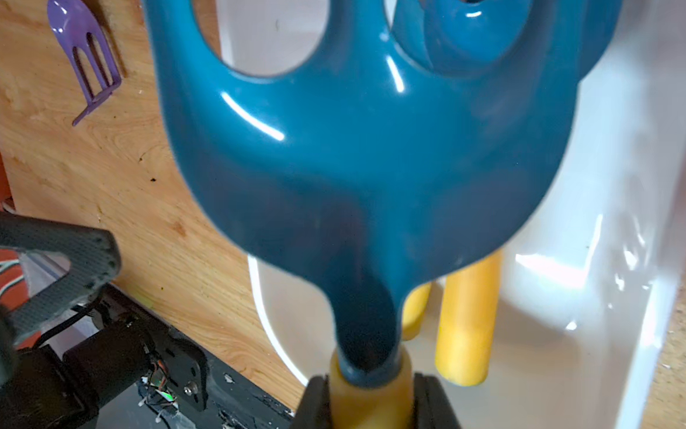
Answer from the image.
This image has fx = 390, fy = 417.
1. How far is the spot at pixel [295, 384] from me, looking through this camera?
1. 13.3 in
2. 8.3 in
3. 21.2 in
1
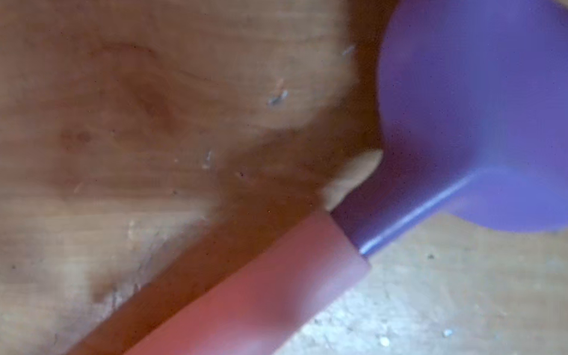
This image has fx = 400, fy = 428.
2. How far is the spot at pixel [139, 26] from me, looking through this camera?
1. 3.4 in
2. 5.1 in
1
